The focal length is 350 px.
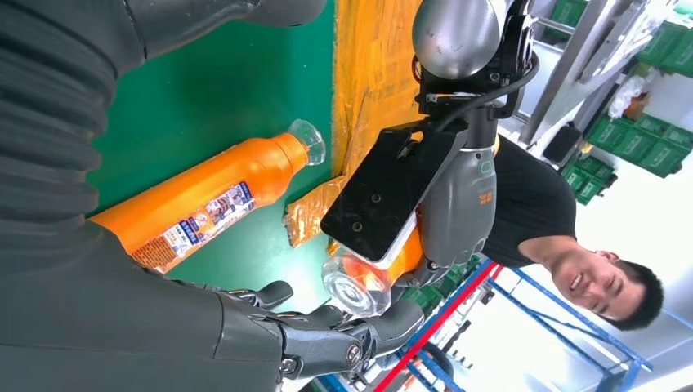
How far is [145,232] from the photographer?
0.324m

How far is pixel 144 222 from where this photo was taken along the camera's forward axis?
324 mm

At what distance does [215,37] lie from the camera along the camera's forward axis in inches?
12.44
